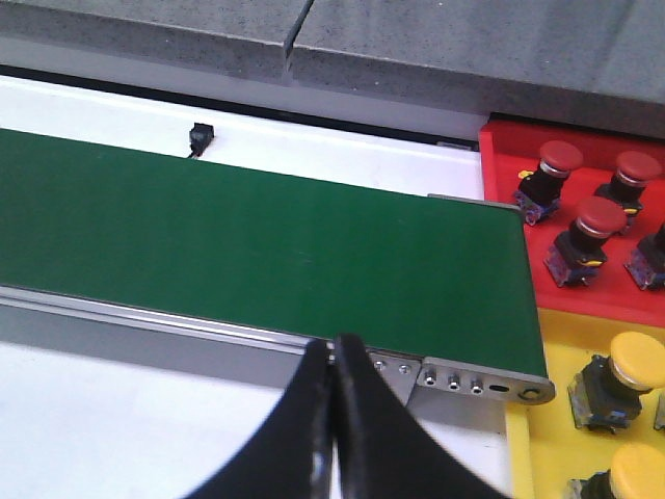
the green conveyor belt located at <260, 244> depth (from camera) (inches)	14.3
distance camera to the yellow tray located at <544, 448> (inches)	13.7
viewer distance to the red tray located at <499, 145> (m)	0.566
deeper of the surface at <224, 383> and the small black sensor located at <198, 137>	small black sensor located at <198, 137>
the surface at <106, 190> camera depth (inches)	15.3
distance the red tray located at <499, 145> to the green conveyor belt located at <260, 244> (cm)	32.9
